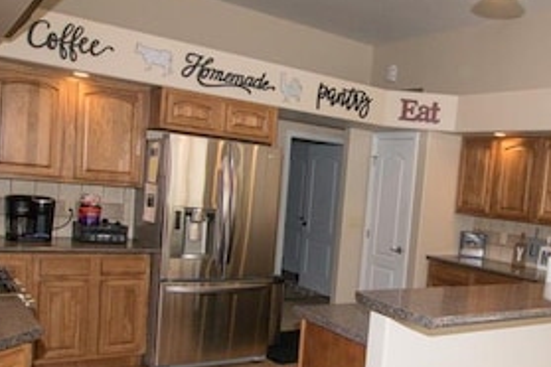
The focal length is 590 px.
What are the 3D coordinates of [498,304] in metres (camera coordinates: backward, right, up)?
(-2.38, 0.97, -0.52)

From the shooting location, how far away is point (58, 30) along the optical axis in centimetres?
445

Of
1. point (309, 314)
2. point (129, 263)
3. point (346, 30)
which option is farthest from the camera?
point (346, 30)

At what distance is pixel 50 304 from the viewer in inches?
178

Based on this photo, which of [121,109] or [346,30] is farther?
[346,30]

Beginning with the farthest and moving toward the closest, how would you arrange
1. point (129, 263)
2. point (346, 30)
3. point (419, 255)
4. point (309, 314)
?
point (346, 30) → point (419, 255) → point (129, 263) → point (309, 314)

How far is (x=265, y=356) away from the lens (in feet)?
17.0

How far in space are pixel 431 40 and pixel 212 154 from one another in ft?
9.58

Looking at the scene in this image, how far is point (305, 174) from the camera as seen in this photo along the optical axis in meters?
8.79

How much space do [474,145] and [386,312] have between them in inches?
149

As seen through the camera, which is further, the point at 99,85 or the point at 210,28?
the point at 210,28

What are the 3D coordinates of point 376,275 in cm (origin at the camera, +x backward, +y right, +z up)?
(-624, 111, -100)

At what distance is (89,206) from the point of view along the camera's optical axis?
16.7 feet

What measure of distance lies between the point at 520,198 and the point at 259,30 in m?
3.17

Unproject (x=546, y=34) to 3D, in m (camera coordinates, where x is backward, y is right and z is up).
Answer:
(-5.10, 2.43, 1.34)

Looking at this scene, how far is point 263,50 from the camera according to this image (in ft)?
21.0

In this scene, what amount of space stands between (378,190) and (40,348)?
3.48 m

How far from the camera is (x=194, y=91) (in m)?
4.87

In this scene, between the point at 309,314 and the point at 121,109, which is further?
the point at 121,109

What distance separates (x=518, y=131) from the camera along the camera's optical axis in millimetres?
4892

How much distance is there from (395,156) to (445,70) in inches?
41.7

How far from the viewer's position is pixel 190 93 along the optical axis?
4.88 metres

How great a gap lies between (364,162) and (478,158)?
1.44 meters
